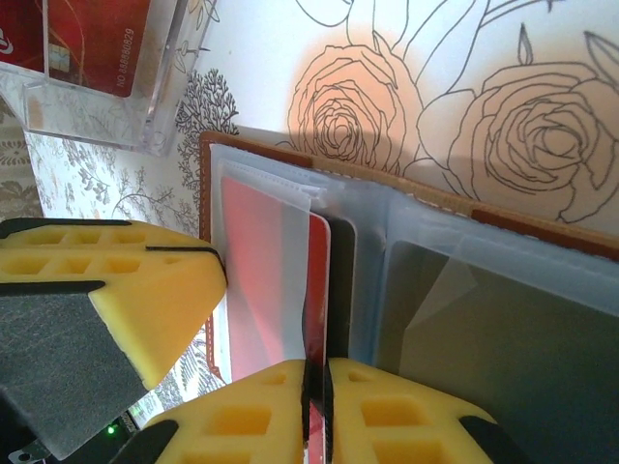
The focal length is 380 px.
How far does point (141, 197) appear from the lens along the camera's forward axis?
200 mm

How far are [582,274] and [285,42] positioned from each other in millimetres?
82

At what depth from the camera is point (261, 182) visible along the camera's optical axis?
102 millimetres

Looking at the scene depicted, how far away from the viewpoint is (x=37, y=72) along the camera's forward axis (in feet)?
0.468

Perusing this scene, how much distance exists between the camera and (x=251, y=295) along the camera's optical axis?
0.117 metres

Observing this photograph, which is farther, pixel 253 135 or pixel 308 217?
pixel 253 135

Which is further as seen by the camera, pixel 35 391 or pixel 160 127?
pixel 160 127

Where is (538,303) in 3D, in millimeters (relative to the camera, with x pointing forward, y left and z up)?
(57, -35, -11)

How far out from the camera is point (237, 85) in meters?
0.114

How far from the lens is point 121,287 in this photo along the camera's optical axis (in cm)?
9.7

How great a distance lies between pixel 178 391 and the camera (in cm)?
23.4

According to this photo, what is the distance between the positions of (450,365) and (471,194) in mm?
32

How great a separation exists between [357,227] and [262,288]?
1.72 inches

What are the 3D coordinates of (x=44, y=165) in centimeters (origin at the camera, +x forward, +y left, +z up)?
(39.0, 27.9, 6.9)

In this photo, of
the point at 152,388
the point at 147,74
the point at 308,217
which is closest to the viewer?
the point at 308,217

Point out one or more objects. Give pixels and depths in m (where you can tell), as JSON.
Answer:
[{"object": "clear plastic box", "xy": [97, 68]}, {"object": "dark card", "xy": [338, 280], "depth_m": 0.082}, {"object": "holder", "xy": [464, 198], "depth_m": 0.070}]

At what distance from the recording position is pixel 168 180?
168mm

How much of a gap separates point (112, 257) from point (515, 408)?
0.351ft
